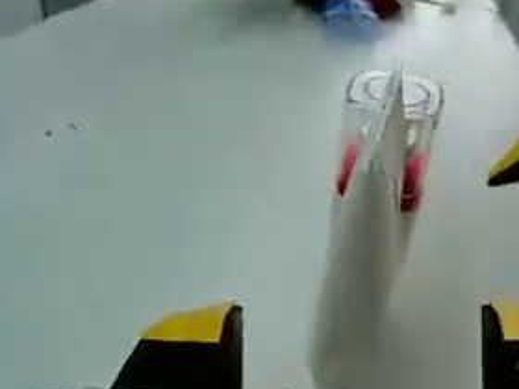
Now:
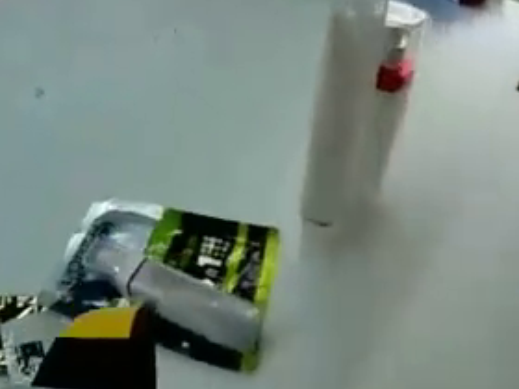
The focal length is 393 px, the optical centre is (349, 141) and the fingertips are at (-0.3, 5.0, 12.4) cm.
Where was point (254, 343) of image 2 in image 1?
out of view
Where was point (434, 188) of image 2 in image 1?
[432, 274]
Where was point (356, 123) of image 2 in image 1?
[385, 261]
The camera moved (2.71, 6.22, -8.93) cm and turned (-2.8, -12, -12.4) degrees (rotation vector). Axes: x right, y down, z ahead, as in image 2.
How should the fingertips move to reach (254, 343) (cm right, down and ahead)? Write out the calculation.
In image 1: out of view, so can't triangulate
Depth ≈ 21.0 cm
Right of the camera ≈ -5.7 cm
Down from the camera ≈ 12.2 cm
From the fingertips = (right, down, depth) - fingertips = (-5.7, 12.2, 21.0) - (-0.3, 5.0, 12.4) = (-5.4, 7.2, 8.6) cm
If I closed now, would that point be between the fingertips? no
